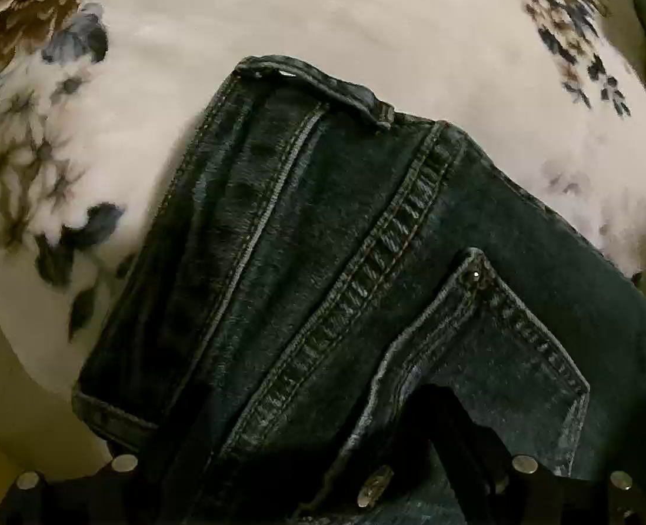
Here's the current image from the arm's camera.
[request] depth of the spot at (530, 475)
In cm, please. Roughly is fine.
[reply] 6 cm.
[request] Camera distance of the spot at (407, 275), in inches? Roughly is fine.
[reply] 4 in.
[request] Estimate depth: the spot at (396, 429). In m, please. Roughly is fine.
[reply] 0.10 m.
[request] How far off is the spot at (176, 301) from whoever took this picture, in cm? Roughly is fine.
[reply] 10 cm.
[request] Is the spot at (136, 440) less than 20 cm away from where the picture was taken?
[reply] Yes.
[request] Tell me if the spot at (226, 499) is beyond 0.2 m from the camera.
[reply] No.
